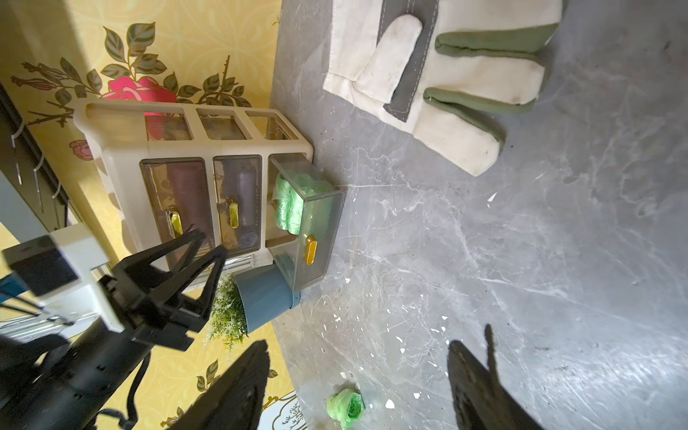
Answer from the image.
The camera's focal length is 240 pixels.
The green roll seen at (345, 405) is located 41.4 cm from the end effector's fingertips.
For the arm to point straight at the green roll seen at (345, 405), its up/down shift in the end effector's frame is 37.4 cm down.
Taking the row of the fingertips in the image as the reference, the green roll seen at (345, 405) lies below it.
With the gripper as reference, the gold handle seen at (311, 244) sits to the left.
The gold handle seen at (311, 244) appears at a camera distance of 35.5 cm.
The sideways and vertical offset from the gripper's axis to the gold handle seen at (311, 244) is 6.0 cm left and 10.5 cm down.
